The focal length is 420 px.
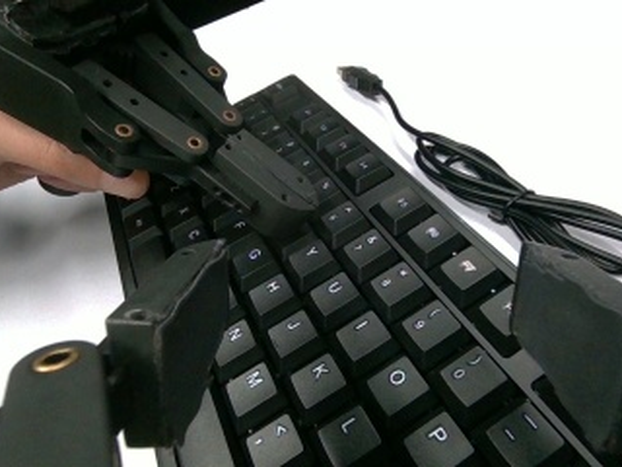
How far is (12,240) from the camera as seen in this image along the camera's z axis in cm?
24.8

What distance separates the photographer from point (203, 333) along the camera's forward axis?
7.7 centimetres

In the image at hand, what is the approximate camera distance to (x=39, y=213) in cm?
25.9

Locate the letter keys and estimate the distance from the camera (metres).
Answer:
(364, 337), 0.132 metres

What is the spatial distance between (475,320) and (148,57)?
0.147 m

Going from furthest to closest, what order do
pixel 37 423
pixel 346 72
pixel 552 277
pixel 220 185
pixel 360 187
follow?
pixel 346 72
pixel 360 187
pixel 220 185
pixel 552 277
pixel 37 423

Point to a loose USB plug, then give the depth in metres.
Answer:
(358, 76), 0.253 metres

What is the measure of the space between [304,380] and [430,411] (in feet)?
0.124

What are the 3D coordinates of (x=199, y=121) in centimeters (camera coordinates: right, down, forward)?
(-4.3, -4.3, 16.6)

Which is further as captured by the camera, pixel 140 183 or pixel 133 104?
pixel 140 183

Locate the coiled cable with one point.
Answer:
[537, 213]

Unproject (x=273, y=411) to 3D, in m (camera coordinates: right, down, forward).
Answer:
(-0.011, 0.053, 0.127)

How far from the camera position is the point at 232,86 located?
0.999ft

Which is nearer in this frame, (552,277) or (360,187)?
(552,277)

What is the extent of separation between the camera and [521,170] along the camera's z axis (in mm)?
187

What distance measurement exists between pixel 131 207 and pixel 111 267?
0.103 feet

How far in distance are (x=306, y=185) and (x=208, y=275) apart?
0.093 m

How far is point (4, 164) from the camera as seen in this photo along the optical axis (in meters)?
0.187

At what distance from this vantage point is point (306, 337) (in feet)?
0.452

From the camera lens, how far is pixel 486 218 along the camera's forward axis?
0.572 feet
